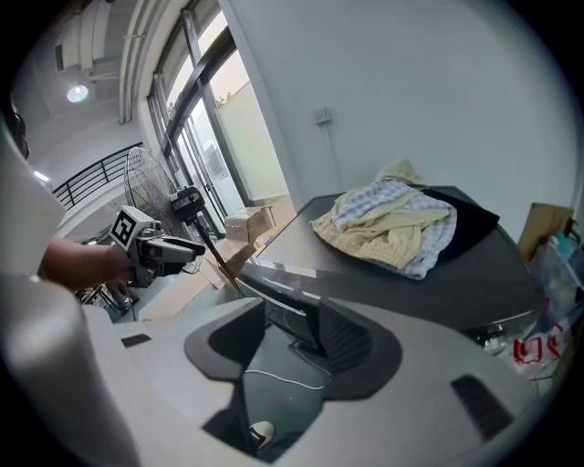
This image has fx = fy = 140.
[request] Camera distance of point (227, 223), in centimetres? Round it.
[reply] 153 centimetres
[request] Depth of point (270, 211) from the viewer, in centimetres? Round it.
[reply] 145 centimetres
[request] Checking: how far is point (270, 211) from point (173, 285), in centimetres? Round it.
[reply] 222 centimetres
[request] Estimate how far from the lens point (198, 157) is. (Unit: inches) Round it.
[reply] 73 inches
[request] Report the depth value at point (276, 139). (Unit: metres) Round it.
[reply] 0.81 metres
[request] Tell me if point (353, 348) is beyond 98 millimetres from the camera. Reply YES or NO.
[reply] NO
